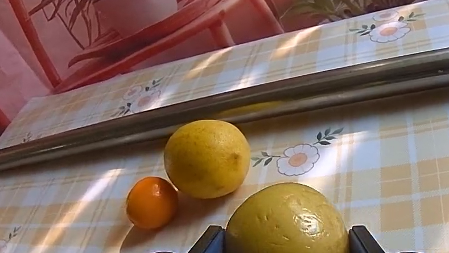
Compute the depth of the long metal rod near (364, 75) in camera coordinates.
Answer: 31 centimeters
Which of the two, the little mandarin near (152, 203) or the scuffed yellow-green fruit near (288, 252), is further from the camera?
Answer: The little mandarin
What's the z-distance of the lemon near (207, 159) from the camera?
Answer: 27 centimeters
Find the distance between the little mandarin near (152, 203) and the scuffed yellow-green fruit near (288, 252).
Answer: 20 centimeters
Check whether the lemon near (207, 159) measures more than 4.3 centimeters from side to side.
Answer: Yes
